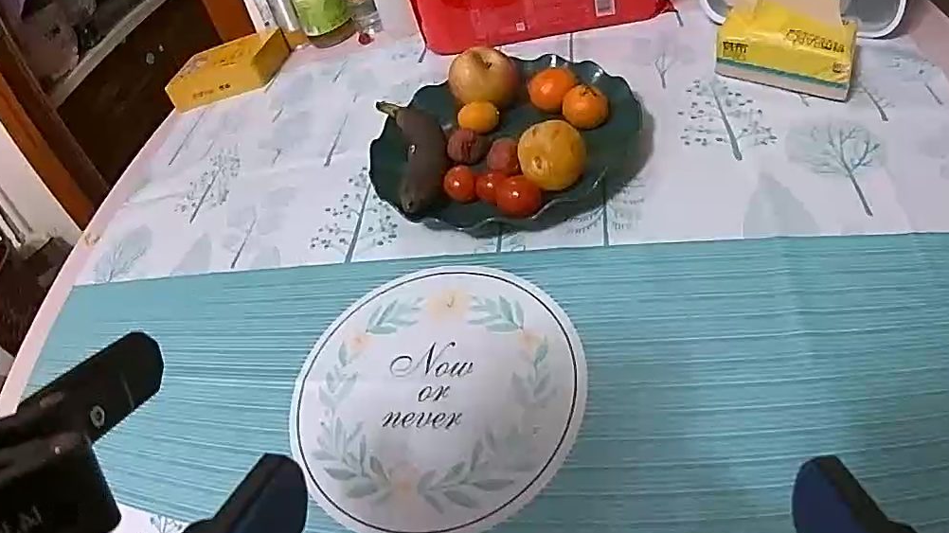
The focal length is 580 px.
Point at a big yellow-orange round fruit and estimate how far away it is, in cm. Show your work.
Pixel: (549, 152)
Edge pixels: (544, 121), (560, 189)
Size in pixels = sqrt((560 - 544)**2 + (189 - 121)**2) = 70 px
True size ~ 5.4 cm
Depth = focal length * true size / size in pixels = 580 * 5.4 / 70 = 44.7 cm
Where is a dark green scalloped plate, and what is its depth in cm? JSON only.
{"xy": [613, 144], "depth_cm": 46.7}
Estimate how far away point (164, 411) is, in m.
0.385
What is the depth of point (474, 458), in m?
0.332
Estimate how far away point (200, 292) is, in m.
0.463
